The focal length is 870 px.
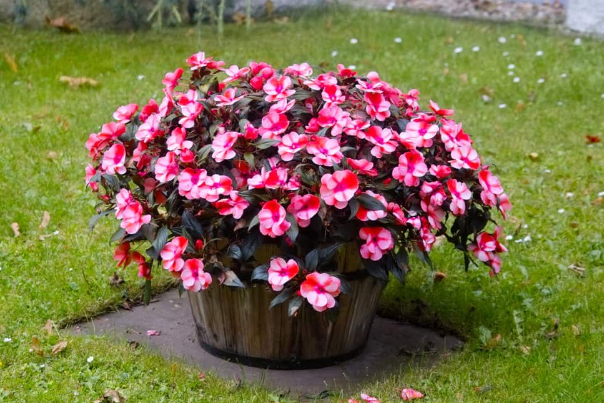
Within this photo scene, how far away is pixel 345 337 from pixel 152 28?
6739 millimetres

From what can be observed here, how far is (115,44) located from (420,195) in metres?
6.06

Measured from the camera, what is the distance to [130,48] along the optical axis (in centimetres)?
888

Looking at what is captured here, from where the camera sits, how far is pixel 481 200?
3.84 m

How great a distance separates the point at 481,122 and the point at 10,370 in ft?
16.1

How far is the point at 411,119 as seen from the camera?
379 cm

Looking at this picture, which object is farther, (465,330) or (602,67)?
(602,67)

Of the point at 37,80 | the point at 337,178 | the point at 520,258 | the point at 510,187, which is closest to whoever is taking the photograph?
the point at 337,178

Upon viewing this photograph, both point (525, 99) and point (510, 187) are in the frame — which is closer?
point (510, 187)

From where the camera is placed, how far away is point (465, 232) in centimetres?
396

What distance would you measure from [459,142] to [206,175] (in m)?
1.13

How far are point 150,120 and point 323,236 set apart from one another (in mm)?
902

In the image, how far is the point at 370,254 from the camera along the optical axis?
11.3ft

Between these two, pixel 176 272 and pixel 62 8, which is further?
pixel 62 8

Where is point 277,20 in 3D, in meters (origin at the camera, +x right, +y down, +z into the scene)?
(-0.31, -2.25, 10.83)

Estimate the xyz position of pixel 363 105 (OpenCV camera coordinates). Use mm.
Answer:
(266, -415, 3780)

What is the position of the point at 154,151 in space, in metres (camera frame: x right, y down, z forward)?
(-0.63, -0.21, 3.71)

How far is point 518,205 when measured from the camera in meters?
5.80

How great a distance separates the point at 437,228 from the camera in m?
3.67

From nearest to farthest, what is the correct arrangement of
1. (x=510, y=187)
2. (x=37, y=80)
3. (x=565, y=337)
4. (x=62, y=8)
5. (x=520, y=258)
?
1. (x=565, y=337)
2. (x=520, y=258)
3. (x=510, y=187)
4. (x=37, y=80)
5. (x=62, y=8)

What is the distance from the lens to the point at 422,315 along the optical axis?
176 inches

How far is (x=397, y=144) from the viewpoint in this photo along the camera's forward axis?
141 inches

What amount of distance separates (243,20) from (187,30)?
0.84 metres
